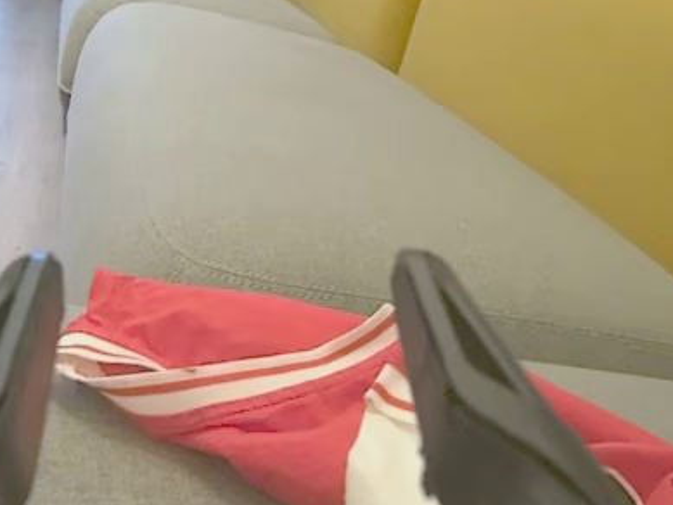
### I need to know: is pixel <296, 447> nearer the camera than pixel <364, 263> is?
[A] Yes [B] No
A

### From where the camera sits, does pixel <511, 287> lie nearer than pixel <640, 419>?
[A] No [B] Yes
A

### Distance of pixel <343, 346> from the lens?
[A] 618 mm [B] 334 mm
B

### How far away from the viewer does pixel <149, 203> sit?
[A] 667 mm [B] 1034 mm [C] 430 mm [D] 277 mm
A

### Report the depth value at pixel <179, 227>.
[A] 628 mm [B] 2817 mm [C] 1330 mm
A

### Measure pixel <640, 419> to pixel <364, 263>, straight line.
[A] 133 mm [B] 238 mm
B

